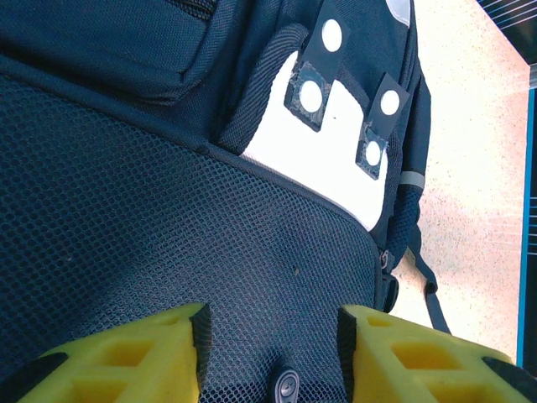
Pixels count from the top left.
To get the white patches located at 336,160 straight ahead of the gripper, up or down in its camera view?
up
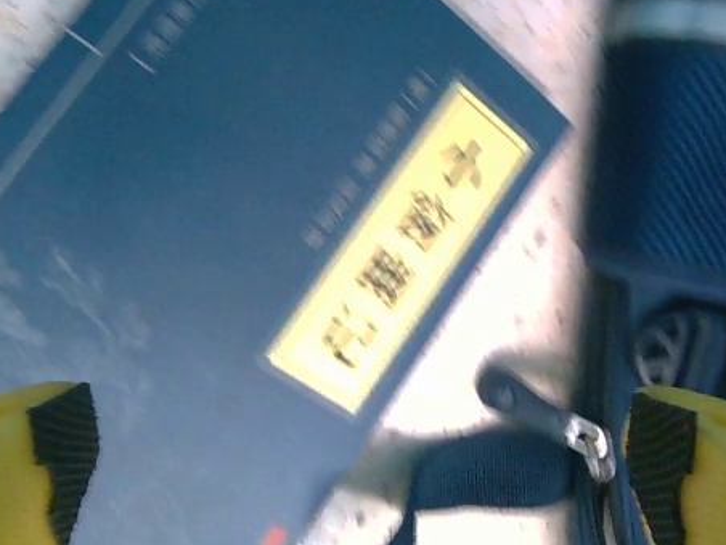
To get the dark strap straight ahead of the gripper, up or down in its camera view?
down
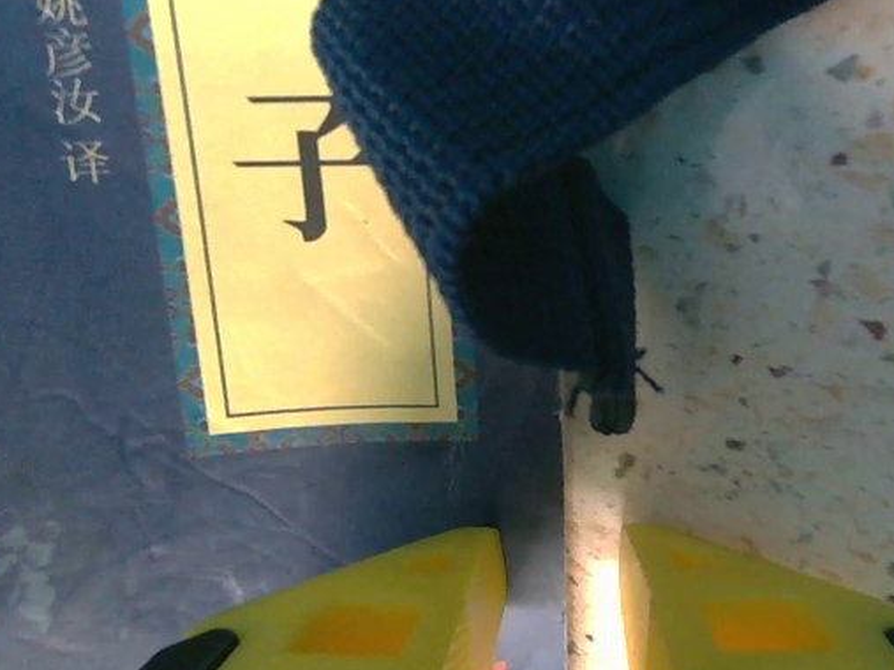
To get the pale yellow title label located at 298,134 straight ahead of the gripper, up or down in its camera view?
up
